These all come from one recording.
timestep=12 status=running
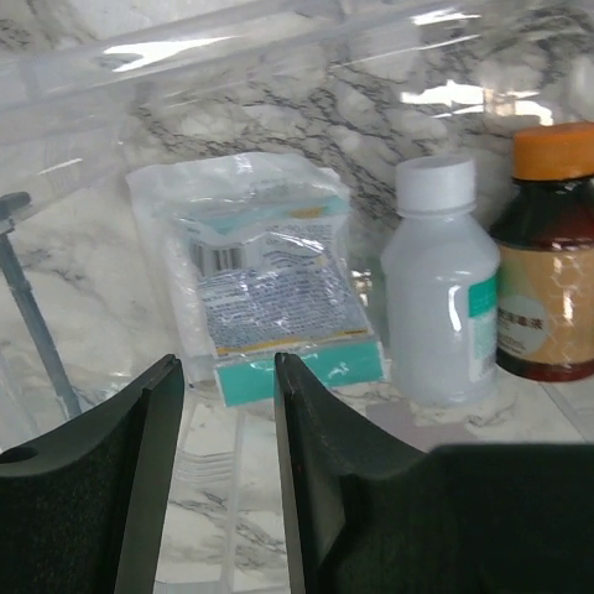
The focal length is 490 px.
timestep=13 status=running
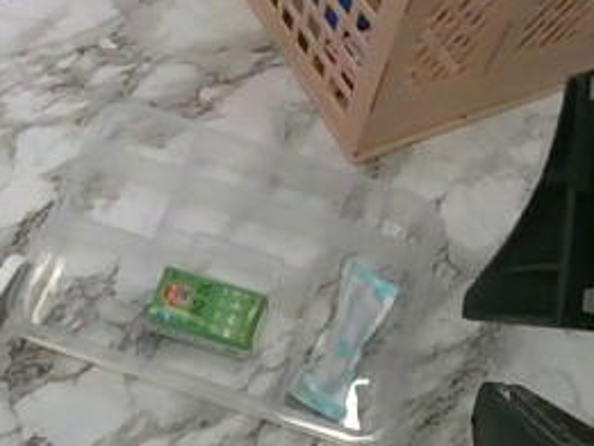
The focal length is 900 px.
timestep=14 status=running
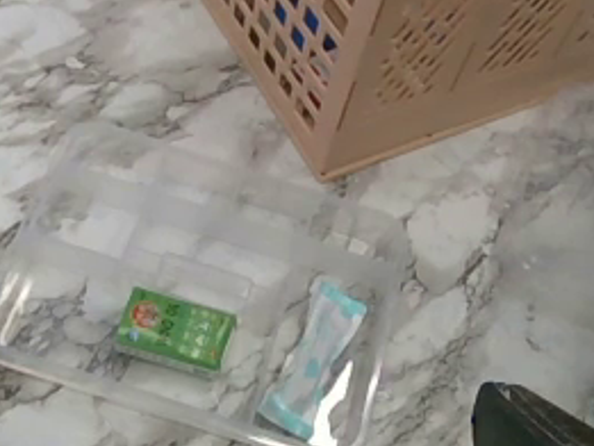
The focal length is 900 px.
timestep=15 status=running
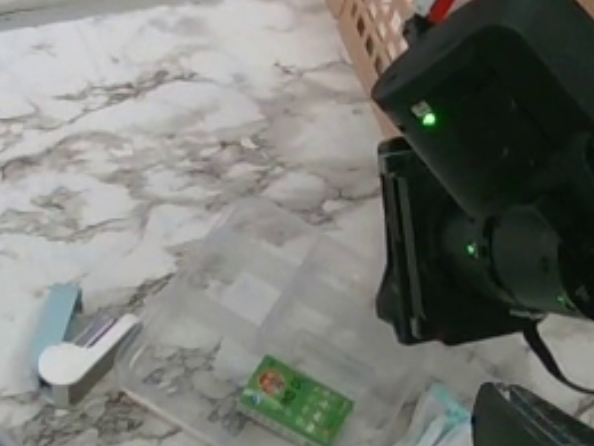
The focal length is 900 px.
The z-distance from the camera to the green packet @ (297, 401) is 19.2 inches.
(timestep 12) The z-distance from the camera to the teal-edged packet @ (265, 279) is 7.9 inches.
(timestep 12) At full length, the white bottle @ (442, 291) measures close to 4.0 inches.
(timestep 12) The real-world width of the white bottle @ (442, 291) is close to 1.6 inches.
